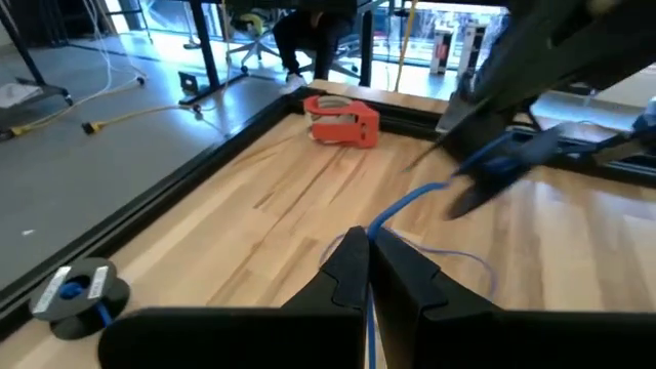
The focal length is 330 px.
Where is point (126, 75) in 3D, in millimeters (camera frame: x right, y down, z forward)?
(-2040, -1125, 3283)

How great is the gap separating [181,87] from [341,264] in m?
3.336

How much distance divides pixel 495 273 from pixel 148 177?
1.987 metres

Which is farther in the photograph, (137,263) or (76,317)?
(137,263)

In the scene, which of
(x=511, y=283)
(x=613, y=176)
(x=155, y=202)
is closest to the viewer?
(x=511, y=283)

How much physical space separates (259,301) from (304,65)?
9.008ft

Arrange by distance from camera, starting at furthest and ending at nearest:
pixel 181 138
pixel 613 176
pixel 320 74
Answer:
pixel 320 74, pixel 181 138, pixel 613 176

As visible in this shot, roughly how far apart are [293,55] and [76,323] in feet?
8.540

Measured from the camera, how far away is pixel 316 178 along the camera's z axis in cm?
48.6

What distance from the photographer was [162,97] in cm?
285.9

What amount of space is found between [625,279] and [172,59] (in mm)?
4062

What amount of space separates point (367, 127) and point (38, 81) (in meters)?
3.428

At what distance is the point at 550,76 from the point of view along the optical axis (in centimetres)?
14.1

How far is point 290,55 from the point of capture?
8.595 ft

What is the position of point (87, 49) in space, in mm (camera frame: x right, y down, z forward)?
(-2874, -1634, 3879)

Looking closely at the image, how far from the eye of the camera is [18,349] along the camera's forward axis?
290 millimetres

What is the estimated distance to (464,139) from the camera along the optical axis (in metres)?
0.150

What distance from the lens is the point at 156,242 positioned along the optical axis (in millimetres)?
391

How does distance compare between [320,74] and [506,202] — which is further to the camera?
[320,74]

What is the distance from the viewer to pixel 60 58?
11.860ft

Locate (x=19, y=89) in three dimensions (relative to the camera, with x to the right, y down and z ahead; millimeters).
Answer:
(-2449, -775, 2592)

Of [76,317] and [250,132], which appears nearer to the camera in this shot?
[76,317]

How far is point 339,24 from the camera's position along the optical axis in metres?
2.281
